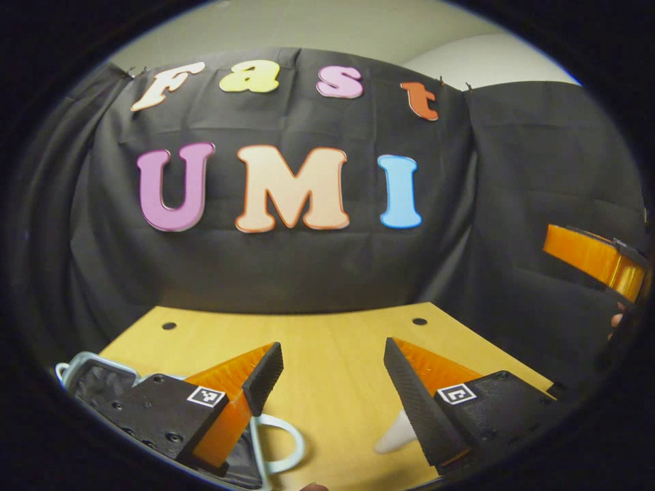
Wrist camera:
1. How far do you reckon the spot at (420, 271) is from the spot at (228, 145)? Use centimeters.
Around 84.5 cm.
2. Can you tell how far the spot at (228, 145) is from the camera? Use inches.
That's 22.0 in.
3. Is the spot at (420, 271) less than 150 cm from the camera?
yes
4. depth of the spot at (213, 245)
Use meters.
About 0.610 m from the camera.
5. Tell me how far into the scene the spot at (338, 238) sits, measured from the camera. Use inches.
Roughly 27.0 in from the viewpoint.
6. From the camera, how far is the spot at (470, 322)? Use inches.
It's about 29.6 in away.
